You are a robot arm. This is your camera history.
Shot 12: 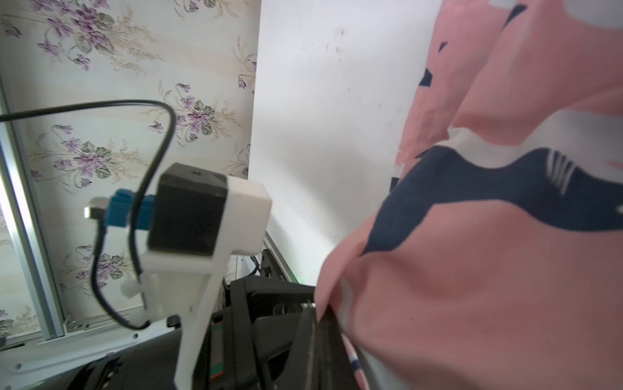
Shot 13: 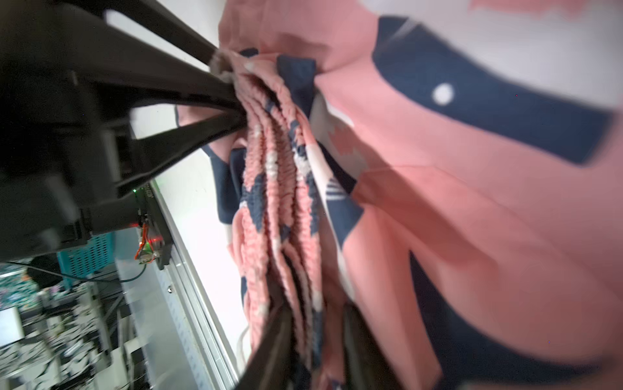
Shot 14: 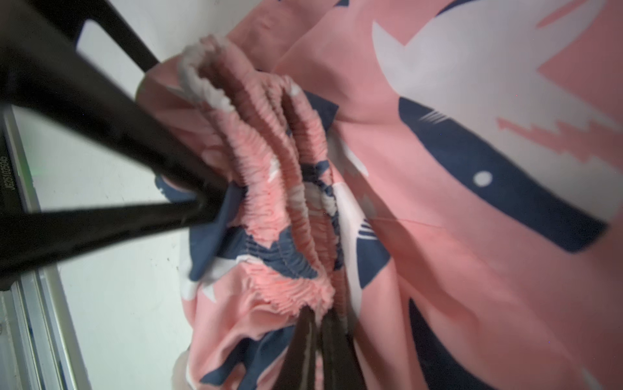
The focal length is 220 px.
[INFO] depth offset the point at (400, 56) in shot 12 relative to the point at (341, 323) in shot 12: 68 millimeters
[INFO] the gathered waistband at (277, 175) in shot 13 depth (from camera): 89 millimeters
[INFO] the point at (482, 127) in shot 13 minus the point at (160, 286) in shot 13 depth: -296 millimeters
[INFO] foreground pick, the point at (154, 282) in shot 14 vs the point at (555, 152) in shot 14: the point at (555, 152) in shot 14
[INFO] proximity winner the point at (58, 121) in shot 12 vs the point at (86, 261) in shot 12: the point at (58, 121) in shot 12
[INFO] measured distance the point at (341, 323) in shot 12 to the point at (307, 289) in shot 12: 46 millimeters
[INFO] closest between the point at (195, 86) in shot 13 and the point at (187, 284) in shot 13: the point at (195, 86) in shot 13
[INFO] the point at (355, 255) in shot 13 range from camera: 68 millimeters
